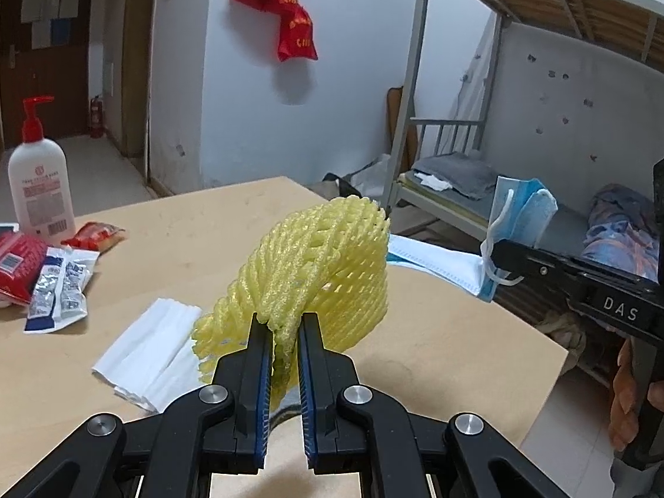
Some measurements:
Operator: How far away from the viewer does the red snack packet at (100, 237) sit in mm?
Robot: 415
